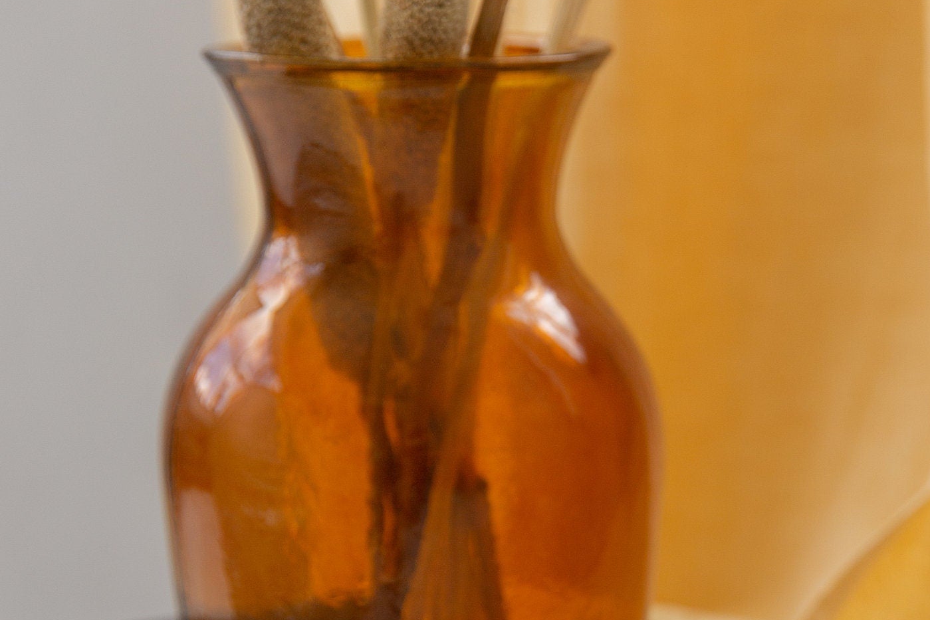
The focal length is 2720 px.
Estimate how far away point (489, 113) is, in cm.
61.9
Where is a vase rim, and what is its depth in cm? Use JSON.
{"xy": [419, 70], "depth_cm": 60.1}
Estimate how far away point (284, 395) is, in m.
0.62
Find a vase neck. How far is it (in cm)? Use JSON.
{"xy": [405, 142], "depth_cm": 61.5}
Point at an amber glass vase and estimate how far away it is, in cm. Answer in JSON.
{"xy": [415, 505], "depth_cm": 62.8}
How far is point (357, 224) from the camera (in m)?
0.62
